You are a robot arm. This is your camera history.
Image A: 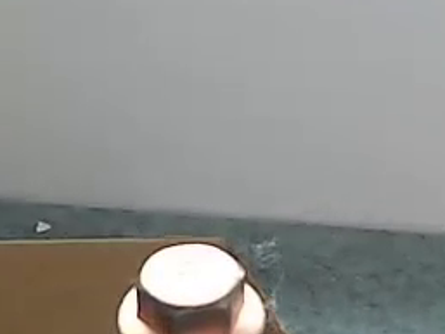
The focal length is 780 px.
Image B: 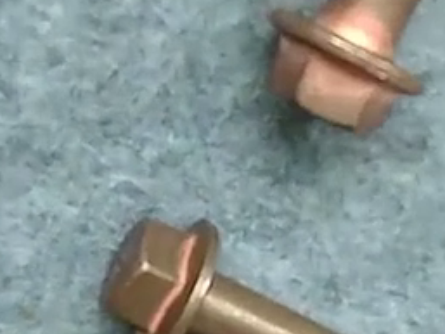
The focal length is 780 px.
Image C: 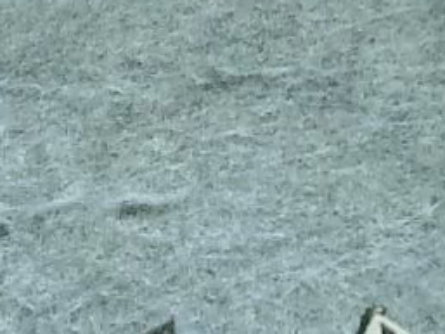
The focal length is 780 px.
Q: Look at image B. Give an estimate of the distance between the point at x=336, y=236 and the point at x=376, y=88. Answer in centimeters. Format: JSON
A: {"result_cm": 2.8}
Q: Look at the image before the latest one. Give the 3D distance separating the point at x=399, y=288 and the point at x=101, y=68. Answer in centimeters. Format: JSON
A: {"result_cm": 5.3}
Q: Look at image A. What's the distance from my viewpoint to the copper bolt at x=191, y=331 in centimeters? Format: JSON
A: {"result_cm": 11.2}
